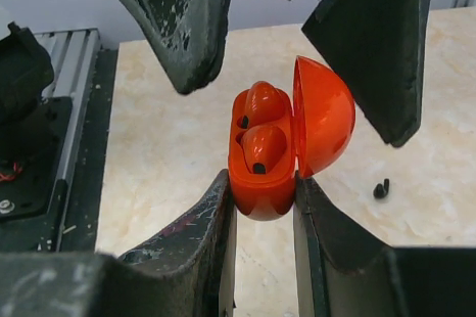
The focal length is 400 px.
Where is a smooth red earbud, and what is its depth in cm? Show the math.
Location: (265, 141)
Opposite edges: (259, 125), (271, 170)
Span in pixels = sqrt((271 - 259)^2 + (170 - 125)^2) = 47 px
Actual span ≈ 1.4 cm
Distance from the camera = focal length * actual span / span in pixels = 400 * 1.4 / 47 = 11.9 cm
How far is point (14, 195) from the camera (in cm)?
41.2
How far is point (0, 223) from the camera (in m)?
0.39
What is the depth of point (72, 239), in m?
0.40
